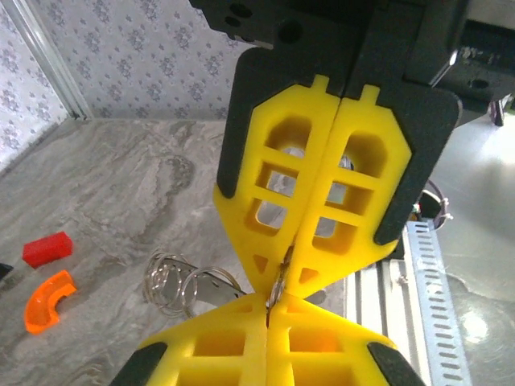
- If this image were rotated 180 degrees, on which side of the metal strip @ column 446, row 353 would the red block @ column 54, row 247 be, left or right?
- right
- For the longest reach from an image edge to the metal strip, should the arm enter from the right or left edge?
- left
